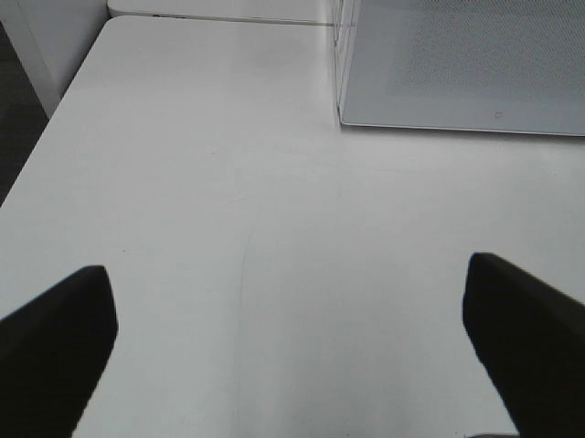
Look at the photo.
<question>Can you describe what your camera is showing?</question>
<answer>A bare, pale surface with a flat grey panel at the upper right, and two dark gripper fingers reaching in from the lower left and right.</answer>
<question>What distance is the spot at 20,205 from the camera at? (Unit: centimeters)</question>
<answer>46.5cm</answer>
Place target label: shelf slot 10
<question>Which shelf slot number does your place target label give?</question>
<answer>The label gives shelf slot 10.</answer>
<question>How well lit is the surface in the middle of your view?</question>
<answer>It is brightly and fairly evenly lit.</answer>
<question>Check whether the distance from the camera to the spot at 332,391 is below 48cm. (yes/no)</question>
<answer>yes</answer>
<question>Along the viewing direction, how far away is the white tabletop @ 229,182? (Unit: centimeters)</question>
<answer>49.4cm</answer>
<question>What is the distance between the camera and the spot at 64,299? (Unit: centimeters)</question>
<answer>9.6cm</answer>
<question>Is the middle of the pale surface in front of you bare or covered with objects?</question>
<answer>Bare</answer>
